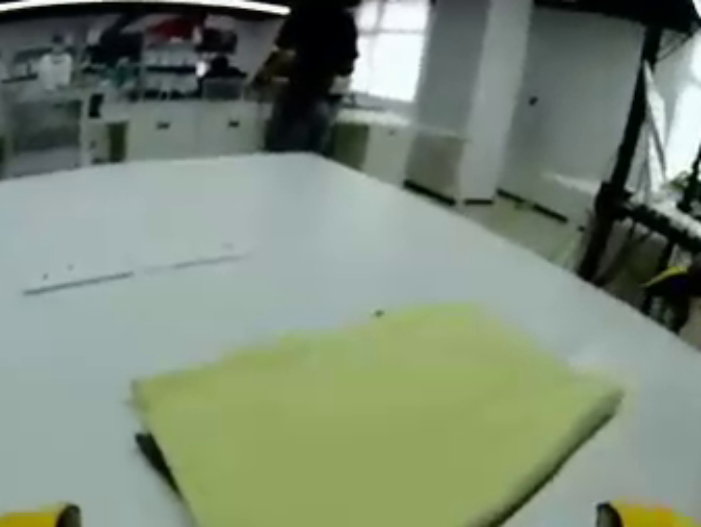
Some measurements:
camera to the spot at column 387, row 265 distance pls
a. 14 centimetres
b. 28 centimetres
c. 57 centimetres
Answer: c
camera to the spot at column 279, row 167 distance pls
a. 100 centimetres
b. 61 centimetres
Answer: a
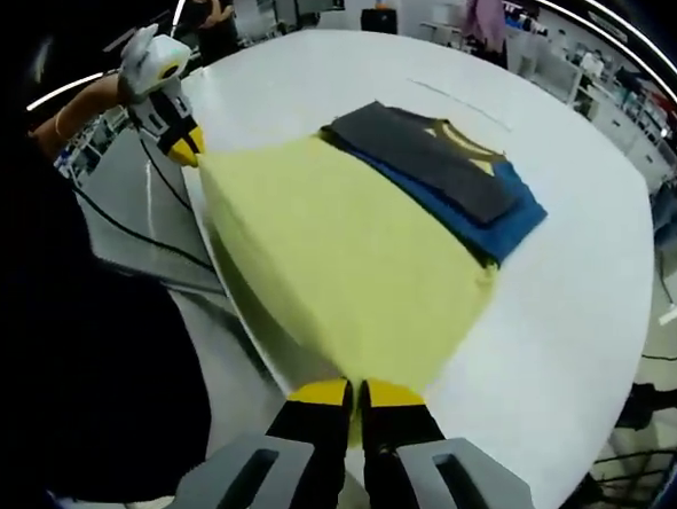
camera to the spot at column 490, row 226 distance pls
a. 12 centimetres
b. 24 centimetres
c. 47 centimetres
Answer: b
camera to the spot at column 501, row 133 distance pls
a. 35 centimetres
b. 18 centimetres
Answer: a
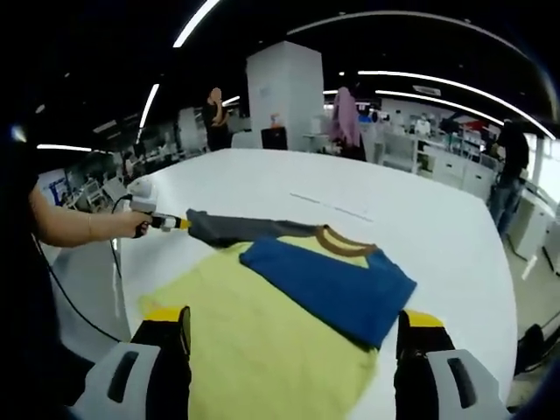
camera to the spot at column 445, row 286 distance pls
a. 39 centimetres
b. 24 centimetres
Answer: b
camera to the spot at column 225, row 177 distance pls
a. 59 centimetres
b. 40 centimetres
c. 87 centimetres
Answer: c
